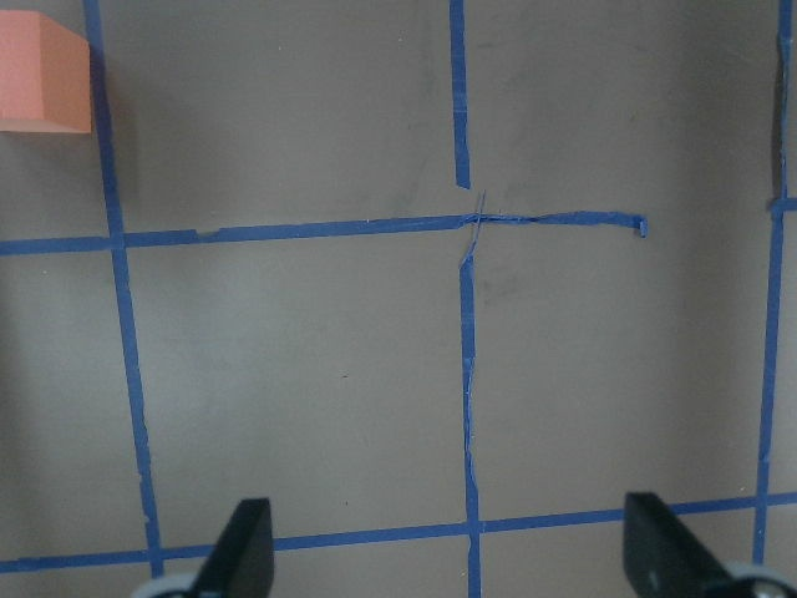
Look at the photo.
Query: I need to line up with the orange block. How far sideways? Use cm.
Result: 22.1 centimetres to the left
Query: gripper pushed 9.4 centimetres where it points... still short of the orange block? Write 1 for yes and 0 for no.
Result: 1
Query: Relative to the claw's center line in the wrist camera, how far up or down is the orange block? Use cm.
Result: 18.0 centimetres up
